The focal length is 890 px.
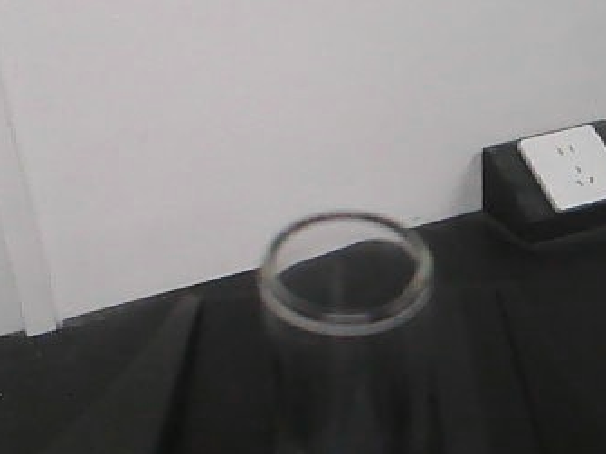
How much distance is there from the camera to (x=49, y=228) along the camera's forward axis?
0.760 m

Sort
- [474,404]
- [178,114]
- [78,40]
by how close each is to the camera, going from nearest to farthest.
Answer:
[474,404], [78,40], [178,114]

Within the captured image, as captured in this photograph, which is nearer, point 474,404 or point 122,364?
point 474,404

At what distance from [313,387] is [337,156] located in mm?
737

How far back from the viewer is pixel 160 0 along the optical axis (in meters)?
0.714

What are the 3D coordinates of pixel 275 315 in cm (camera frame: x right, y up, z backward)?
(-0.3, -0.9, -9.8)

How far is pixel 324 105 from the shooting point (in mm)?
801

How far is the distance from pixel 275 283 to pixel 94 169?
67.7 cm

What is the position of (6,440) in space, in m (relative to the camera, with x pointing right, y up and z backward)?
(-0.206, -0.147, -0.659)

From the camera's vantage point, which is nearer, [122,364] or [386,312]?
[386,312]

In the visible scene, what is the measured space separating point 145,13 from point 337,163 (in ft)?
0.746

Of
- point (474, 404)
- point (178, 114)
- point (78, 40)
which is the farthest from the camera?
point (178, 114)

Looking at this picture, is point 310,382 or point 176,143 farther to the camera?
point 176,143

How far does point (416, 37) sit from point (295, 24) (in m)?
0.119

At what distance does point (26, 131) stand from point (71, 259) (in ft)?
0.398

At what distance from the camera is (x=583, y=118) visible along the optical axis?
2.970ft

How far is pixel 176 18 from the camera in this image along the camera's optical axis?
724 millimetres

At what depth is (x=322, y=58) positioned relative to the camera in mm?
782

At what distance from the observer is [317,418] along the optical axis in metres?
0.096

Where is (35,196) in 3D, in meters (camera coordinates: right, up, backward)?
(-0.217, 0.026, -0.744)

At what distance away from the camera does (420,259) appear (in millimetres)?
105

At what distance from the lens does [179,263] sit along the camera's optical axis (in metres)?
0.816

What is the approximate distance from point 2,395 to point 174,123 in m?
0.248
